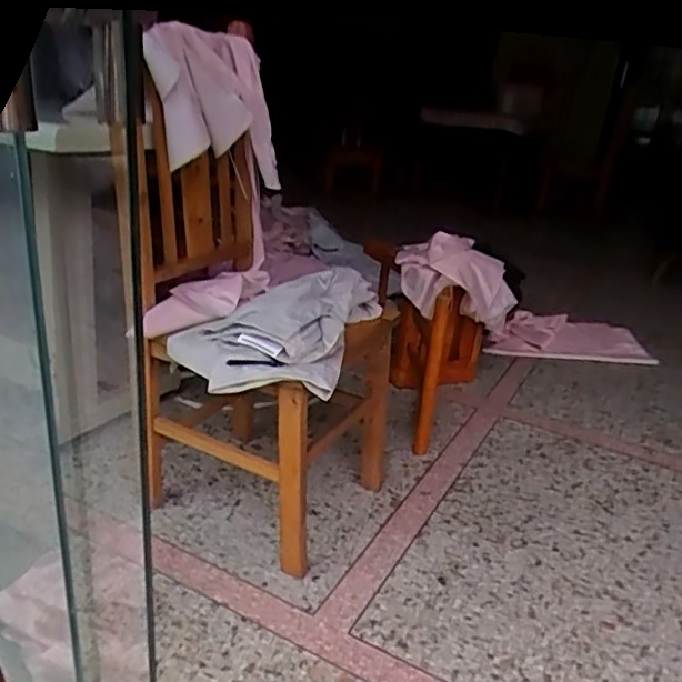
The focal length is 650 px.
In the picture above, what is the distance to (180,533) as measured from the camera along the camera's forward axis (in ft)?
4.059

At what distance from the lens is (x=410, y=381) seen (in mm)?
1751

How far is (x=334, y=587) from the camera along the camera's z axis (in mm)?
1142

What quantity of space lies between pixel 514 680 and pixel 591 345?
121.7 centimetres

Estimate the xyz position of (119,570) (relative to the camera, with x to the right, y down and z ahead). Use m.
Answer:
(-0.385, 0.398, 1.124)

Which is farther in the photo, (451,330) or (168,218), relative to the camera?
(451,330)

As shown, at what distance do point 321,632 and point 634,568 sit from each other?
24.20 inches

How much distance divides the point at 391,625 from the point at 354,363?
511mm

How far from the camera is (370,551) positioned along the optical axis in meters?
1.226

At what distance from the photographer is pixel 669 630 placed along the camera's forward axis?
1102 mm

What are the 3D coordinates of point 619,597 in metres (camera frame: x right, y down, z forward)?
(0.502, 0.462, 1.168)

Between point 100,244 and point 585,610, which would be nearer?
point 585,610

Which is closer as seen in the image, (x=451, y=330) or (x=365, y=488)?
(x=365, y=488)

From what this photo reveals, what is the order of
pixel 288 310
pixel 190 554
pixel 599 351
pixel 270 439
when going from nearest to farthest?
1. pixel 288 310
2. pixel 190 554
3. pixel 270 439
4. pixel 599 351

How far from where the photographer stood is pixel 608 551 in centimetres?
126.3

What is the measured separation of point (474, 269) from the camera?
1.643 m

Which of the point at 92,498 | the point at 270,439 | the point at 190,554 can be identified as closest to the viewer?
the point at 190,554

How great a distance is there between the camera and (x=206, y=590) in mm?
1109

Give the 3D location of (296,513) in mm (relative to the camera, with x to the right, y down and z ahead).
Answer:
(-79, 301, 1129)

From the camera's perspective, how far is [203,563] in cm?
117.5

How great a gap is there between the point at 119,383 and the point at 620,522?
1.185 metres

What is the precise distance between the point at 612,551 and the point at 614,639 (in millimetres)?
217

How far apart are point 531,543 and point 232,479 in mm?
628
